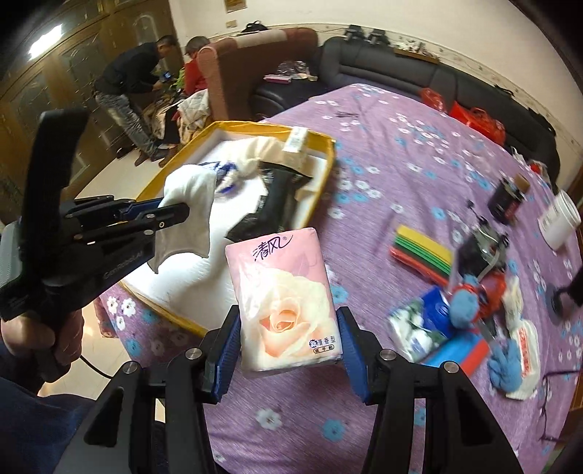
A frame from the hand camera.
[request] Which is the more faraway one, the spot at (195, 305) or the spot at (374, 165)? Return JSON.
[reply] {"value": "spot at (374, 165)"}
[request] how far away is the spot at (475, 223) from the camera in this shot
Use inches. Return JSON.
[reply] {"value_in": 10.1}
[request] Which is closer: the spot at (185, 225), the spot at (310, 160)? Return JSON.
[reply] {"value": "spot at (185, 225)"}
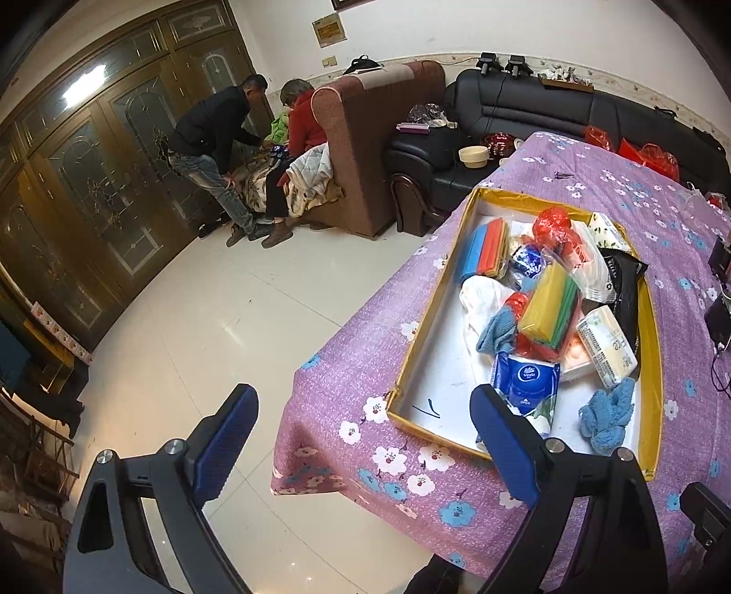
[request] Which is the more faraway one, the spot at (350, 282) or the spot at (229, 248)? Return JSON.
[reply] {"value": "spot at (229, 248)"}
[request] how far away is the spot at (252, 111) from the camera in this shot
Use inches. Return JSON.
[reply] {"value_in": 92.3}
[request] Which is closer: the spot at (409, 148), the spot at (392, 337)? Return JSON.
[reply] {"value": "spot at (392, 337)"}
